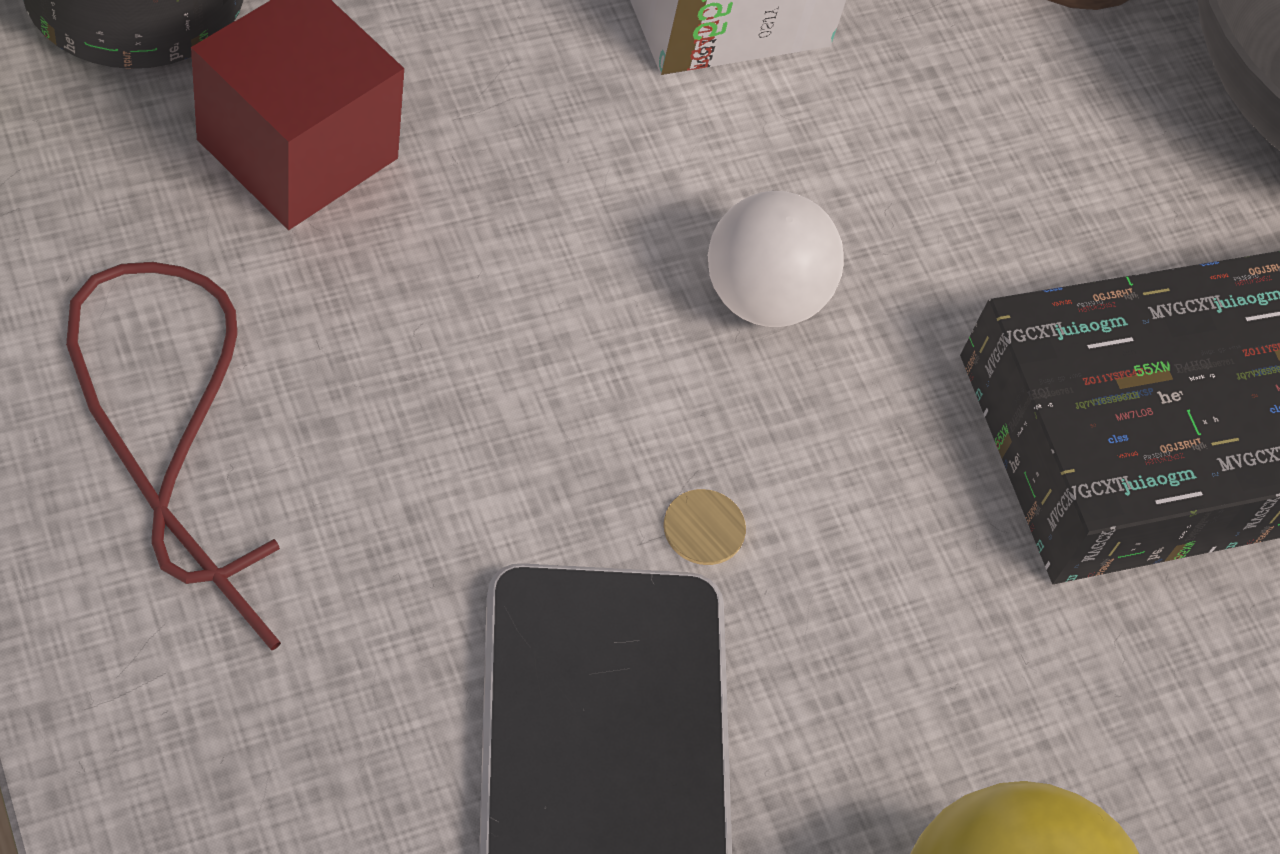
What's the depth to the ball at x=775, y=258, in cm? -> 65.3 cm
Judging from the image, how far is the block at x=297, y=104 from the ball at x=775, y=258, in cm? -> 15.3 cm
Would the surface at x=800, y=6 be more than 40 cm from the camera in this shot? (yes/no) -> yes
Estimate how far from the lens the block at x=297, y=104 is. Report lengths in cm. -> 64.8 cm
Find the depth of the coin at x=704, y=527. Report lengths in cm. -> 64.5 cm
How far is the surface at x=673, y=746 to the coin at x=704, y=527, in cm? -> 7.5 cm
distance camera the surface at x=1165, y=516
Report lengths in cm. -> 63.1 cm
